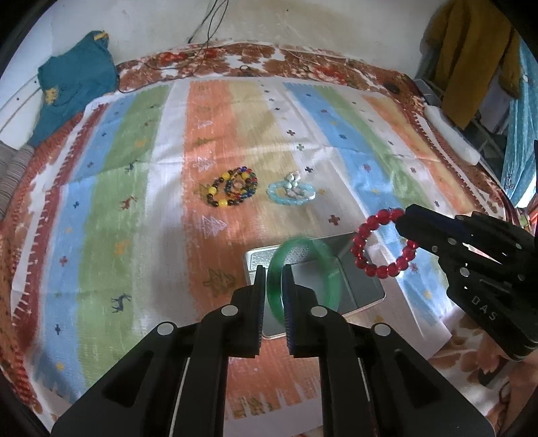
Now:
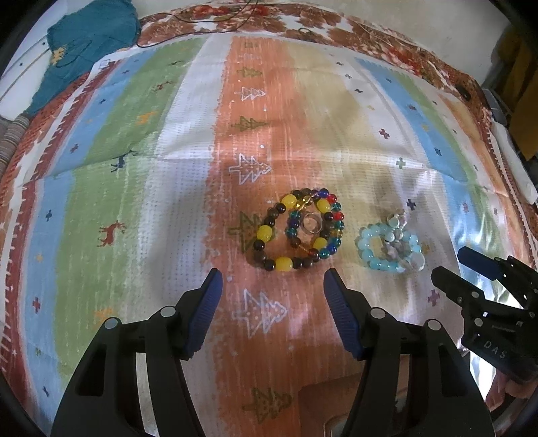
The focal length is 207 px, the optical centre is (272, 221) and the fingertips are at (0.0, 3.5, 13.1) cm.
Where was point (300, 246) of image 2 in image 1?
[232, 194]
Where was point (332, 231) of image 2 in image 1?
[250, 186]
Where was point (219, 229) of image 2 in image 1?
[189, 192]
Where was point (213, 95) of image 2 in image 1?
[181, 127]
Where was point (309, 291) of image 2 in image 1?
[238, 216]
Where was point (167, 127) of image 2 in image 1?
[156, 147]
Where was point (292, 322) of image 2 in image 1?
[229, 230]
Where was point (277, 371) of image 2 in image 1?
[223, 258]
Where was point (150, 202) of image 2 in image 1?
[151, 184]
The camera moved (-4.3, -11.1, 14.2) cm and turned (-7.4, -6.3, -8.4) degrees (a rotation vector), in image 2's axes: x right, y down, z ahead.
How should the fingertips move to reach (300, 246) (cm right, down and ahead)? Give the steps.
Same point in image 1: (232, 194)
Lens distortion: small
Without the rotation = (232, 194) rotated by (7.4, 6.3, 8.4) degrees = (261, 163)
Parallax in y = 163 - 246 = -83 px
Pixels from centre = 163 - 221 = -58 px
Depth = (focal length * move down - pixels from centre * move ahead) / parallax = (207 * (-11.1) - (-58) * 14.2) / (-83) = (-2297.7 - (-823.6)) / (-83) = -1474.1 / (-83) = 17.8 cm
Right of the camera = (x - centre x) * depth / focal length = (300 - 272) * 17.8 / 207 = 2.4 cm
Down from the camera = (y - centre y) * depth / focal length = (246 - 221) * 17.8 / 207 = 2.1 cm
From the fingertips = (right, down, depth) - fingertips = (2.4, 2.1, 17.8) - (0.0, 3.5, 13.1) = (2.4, -1.4, 4.7) cm
Between the fingers? no
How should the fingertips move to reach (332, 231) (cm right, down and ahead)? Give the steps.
Same point in image 1: (250, 186)
Lens distortion: small
Without the rotation = (250, 186) rotated by (7.4, 6.3, 8.4) degrees = (280, 157)
Parallax in y = 157 - 231 = -74 px
Pixels from centre = 157 - 221 = -64 px
Depth = (focal length * move down - pixels from centre * move ahead) / parallax = (207 * (-11.1) - (-64) * 14.2) / (-74) = (-2297.7 - (-908.8)) / (-74) = -1388.9 / (-74) = 18.8 cm
Right of the camera ≈ 5.6 cm
Down from the camera ≈ 0.9 cm
From the fingertips = (right, down, depth) - fingertips = (5.6, 0.9, 18.8) - (0.0, 3.5, 13.1) = (5.6, -2.6, 5.7) cm
Between the fingers? no
